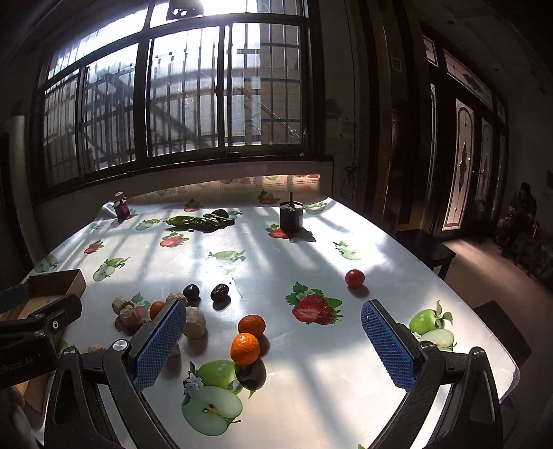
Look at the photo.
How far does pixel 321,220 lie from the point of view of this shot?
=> 0.557 m or so.
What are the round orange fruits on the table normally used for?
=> Eating
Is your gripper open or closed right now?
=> Open
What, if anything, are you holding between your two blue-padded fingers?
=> Nothing
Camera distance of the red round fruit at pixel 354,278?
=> Maybe 0.303 m.
